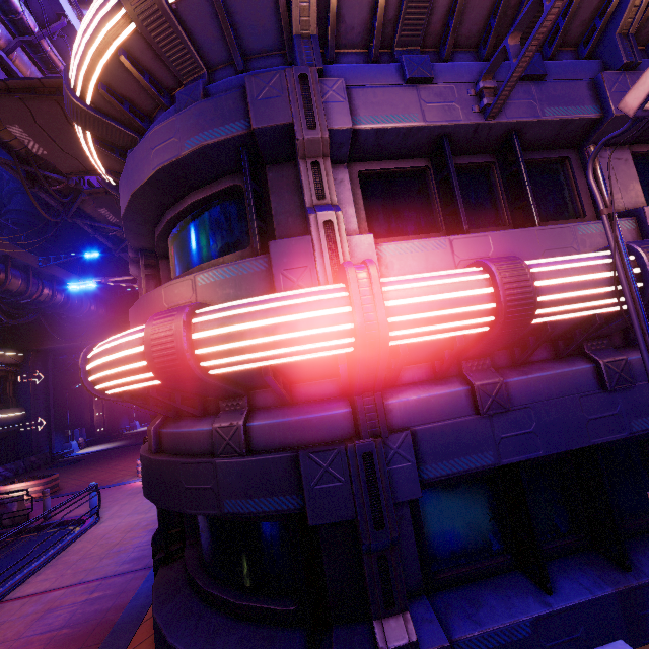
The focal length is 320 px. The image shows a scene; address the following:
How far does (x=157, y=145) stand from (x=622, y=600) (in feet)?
27.9

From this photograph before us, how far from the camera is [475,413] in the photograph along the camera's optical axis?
4.06 metres

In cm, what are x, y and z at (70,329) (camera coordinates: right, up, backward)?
(-2138, -38, -2731)

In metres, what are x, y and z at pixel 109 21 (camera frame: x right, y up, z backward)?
(-2.87, 4.04, -4.33)

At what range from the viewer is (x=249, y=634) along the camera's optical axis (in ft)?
13.3

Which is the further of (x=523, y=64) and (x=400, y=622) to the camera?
(x=523, y=64)

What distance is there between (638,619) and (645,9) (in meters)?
8.72

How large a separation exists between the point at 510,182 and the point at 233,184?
437 centimetres

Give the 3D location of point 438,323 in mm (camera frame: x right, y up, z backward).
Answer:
(1184, 5, -3369)

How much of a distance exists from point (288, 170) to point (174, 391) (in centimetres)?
336

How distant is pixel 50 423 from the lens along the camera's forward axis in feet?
92.2

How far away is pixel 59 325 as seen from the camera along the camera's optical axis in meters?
27.3

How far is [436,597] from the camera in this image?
4.12 meters

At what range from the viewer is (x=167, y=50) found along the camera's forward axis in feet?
14.7

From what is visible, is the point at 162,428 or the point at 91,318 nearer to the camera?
the point at 162,428

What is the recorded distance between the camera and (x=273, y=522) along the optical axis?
441cm

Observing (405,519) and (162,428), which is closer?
(405,519)

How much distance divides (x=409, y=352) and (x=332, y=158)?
9.90 ft

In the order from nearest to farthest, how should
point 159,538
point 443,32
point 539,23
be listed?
point 539,23 < point 443,32 < point 159,538

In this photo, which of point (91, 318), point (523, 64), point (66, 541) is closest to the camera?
point (523, 64)

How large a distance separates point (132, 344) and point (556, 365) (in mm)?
5366

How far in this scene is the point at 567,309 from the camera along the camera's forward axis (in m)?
3.64

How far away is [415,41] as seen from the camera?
483 cm
